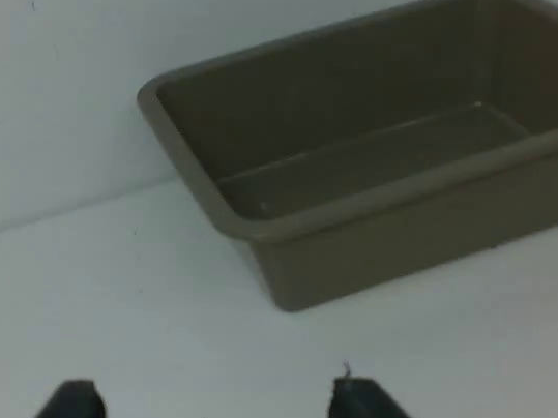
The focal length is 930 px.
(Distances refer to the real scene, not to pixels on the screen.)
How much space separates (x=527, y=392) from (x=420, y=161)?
231mm

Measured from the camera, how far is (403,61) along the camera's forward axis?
2.348 feet

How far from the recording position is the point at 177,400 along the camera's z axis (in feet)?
1.706

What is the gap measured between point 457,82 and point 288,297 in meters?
0.277

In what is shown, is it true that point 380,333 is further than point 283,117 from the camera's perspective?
No

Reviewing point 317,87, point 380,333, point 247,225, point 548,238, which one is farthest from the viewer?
point 317,87

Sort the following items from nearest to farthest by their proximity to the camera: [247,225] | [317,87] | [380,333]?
1. [247,225]
2. [380,333]
3. [317,87]

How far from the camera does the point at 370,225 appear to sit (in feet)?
1.743

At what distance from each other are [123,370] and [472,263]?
22.8cm

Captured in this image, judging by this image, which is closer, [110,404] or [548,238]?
[110,404]

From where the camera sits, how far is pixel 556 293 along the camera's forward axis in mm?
570

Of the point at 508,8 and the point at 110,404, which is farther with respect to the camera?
the point at 508,8

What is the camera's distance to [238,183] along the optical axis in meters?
0.691

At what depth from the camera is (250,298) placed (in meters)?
0.589

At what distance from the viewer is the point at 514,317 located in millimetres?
555

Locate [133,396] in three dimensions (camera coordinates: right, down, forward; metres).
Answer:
(-0.083, 0.107, 0.526)

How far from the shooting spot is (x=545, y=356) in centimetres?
52.7

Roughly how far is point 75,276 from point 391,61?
285mm

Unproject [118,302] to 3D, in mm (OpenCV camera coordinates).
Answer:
(-104, 61, 597)

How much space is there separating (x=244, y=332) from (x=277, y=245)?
0.247 feet

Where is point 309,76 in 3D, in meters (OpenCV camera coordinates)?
(0.022, -0.097, 0.687)

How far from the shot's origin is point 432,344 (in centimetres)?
54.3

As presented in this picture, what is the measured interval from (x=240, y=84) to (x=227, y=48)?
37 mm
